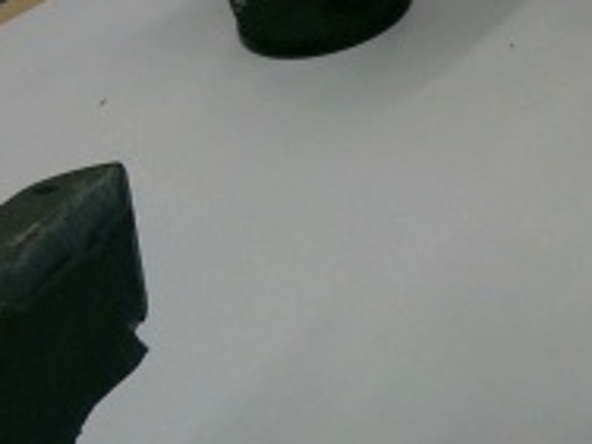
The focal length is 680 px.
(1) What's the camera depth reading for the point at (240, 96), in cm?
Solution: 28.9 centimetres
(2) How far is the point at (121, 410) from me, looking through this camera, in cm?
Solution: 18.4 centimetres
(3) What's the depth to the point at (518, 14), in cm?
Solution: 27.9 centimetres
